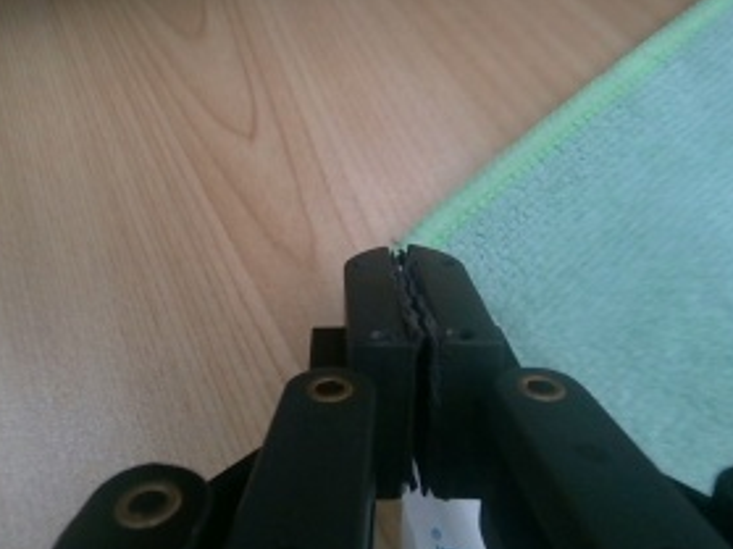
- Camera distance of the cloth at pixel (713, 211)? Use m.
- The range from the camera to the cloth at pixel (713, 211) is 0.136 m.
- What's the depth to the white label at pixel (437, 542)? Use m.
- The distance between the camera and the white label at pixel (437, 542) comes out to 0.088 m.
- Q: distance between the cloth at pixel (713, 211) and the white label at pixel (437, 542)? Use m.
- The cloth at pixel (713, 211) and the white label at pixel (437, 542) sit about 0.102 m from each other.
